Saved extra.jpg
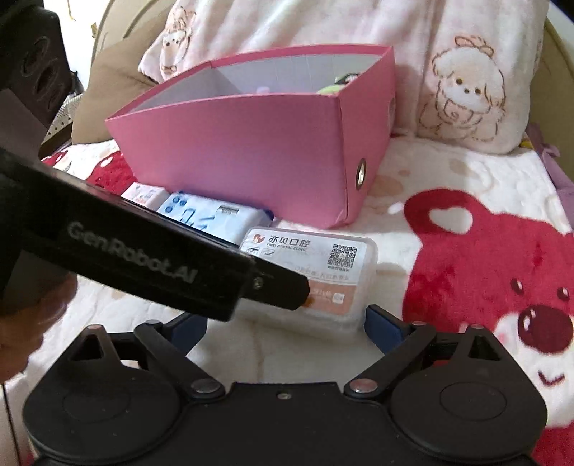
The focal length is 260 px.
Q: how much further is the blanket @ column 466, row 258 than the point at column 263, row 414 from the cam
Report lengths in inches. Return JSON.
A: {"answer_in": 4.1}
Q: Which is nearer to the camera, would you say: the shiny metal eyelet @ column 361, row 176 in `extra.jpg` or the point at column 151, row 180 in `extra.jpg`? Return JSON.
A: {"answer": "shiny metal eyelet @ column 361, row 176 in `extra.jpg`"}
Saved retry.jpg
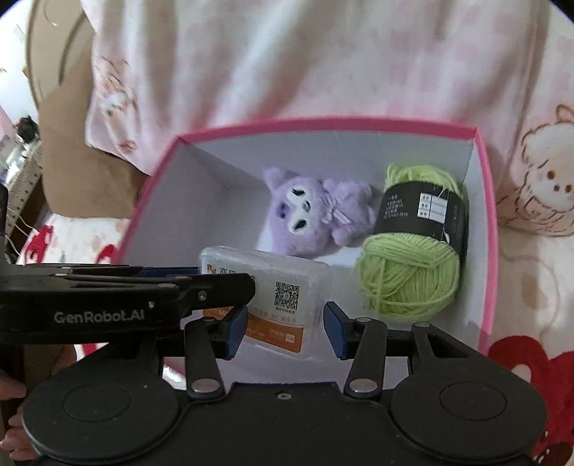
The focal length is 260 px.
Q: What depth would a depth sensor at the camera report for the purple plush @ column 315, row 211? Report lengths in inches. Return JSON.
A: {"answer_in": 9.2}
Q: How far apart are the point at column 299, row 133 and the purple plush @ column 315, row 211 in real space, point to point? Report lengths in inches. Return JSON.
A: {"answer_in": 2.7}
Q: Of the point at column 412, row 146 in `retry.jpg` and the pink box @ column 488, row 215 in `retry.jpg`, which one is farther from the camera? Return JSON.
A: {"answer": "point at column 412, row 146 in `retry.jpg`"}
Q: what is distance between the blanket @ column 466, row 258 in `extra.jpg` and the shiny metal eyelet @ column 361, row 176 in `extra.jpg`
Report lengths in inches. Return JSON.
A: {"answer_in": 3.9}
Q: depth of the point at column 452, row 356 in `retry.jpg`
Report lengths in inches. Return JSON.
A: {"answer_in": 2.6}
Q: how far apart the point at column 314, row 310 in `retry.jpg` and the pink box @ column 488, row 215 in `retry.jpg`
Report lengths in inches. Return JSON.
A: {"answer_in": 4.5}
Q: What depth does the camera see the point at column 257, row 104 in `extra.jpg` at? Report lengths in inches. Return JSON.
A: {"answer_in": 5.6}
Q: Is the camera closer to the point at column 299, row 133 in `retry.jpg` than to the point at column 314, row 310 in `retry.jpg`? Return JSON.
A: {"answer": false}
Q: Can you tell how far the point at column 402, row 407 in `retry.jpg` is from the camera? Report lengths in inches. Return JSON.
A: {"answer_in": 1.8}
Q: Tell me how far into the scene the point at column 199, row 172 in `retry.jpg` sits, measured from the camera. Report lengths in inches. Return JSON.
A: {"answer_in": 11.4}
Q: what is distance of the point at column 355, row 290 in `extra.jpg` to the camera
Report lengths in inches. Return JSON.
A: {"answer_in": 5.2}
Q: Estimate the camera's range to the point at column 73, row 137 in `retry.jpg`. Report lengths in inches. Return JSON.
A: {"answer_in": 13.3}
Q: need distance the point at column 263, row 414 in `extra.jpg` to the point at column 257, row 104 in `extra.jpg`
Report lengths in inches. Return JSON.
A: {"answer_in": 6.0}
